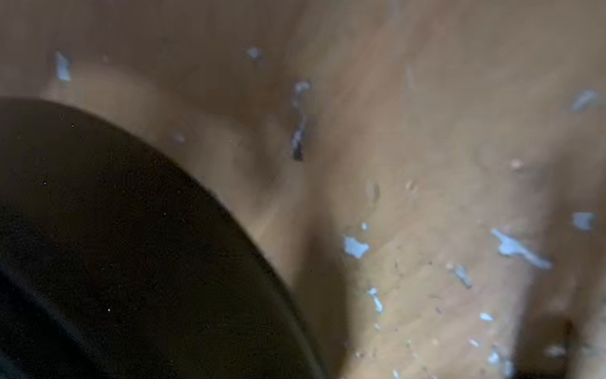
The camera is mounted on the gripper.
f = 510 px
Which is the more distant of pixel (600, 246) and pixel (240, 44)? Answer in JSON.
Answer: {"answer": "pixel (240, 44)"}
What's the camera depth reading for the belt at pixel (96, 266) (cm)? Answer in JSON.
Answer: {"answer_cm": 7.8}
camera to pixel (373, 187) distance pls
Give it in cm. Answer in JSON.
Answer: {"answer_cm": 10.9}
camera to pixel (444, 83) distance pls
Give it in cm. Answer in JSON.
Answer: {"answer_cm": 9.3}
